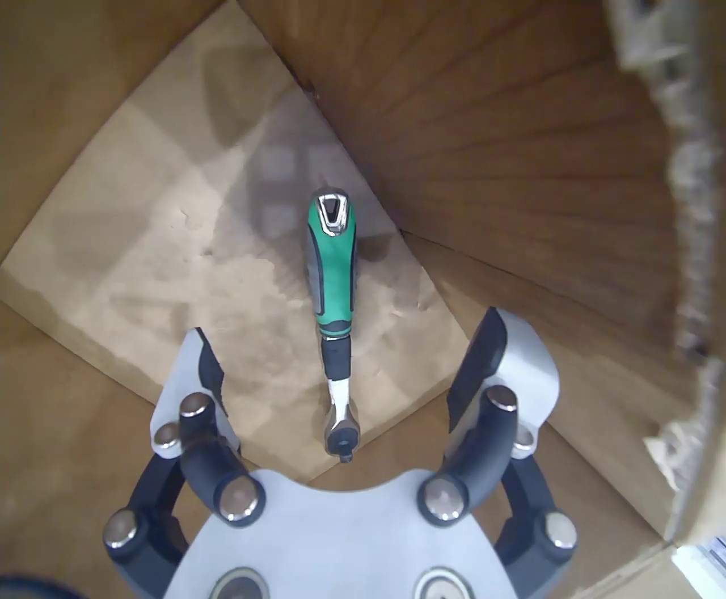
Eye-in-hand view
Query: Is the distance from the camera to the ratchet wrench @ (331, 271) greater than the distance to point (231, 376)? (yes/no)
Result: no
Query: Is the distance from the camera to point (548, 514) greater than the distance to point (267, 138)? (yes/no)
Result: no
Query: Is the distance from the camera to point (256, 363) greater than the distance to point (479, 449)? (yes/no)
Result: yes
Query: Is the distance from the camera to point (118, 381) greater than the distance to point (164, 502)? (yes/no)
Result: yes
